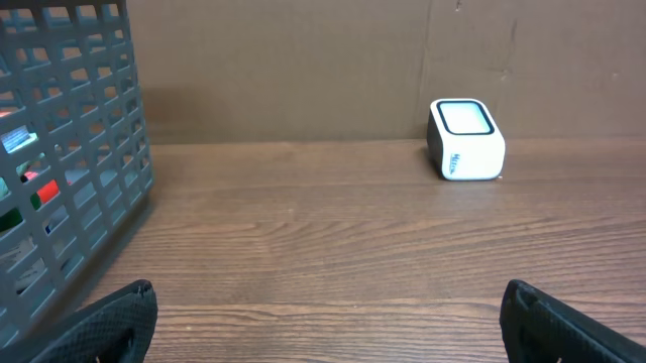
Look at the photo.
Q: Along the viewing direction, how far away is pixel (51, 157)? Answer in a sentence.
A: I'd say 9.4 inches.
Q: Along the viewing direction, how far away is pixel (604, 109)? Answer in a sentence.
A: I'd say 23.5 inches.
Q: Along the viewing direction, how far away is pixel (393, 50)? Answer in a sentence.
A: I'd say 21.7 inches.
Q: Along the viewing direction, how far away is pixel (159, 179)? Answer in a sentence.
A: I'd say 19.9 inches.
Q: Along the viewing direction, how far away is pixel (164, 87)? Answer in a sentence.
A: I'd say 23.1 inches.
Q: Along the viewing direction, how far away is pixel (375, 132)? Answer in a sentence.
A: I'd say 24.5 inches.
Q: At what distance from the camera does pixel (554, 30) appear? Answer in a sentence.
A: It's roughly 21.0 inches from the lens.
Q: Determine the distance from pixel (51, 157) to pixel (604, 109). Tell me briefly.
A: Looks like 31.8 inches.
